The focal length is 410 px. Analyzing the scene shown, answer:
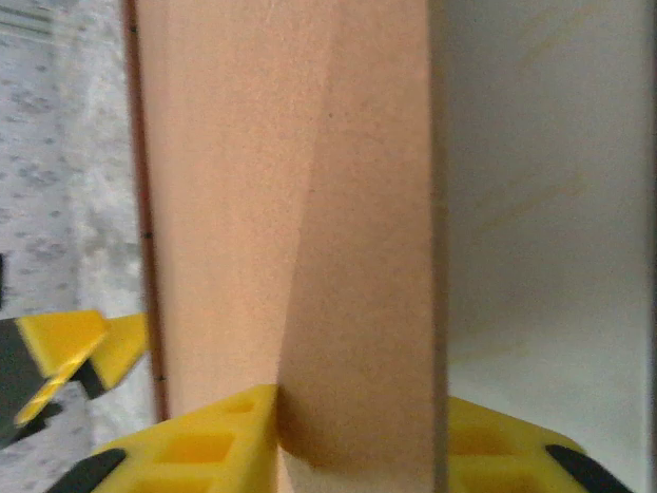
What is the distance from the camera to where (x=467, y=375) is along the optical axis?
5.00 inches

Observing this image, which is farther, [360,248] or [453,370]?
[453,370]

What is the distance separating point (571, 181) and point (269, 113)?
75 millimetres

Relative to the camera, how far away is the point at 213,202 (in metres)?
0.139

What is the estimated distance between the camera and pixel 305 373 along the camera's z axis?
0.283 feet

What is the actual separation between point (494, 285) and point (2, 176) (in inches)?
28.85

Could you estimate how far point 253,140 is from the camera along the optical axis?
104 millimetres

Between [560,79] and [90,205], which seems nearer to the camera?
[560,79]

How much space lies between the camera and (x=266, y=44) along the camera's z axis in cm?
9.3

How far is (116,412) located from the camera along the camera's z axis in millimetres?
491

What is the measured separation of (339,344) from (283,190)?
3.6cm

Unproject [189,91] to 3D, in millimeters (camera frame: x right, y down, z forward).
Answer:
(-54, -60, 158)

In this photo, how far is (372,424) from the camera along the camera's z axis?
0.219 feet

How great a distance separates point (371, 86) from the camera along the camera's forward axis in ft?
0.200

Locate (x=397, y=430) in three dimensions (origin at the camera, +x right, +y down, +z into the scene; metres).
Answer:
(0.010, 0.027, 0.061)

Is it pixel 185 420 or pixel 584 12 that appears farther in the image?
pixel 584 12

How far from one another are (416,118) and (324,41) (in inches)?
1.12

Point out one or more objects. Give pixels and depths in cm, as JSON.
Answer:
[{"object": "board", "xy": [235, 184], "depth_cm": 11.8}, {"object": "pale sheet", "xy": [552, 205], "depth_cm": 10.5}]
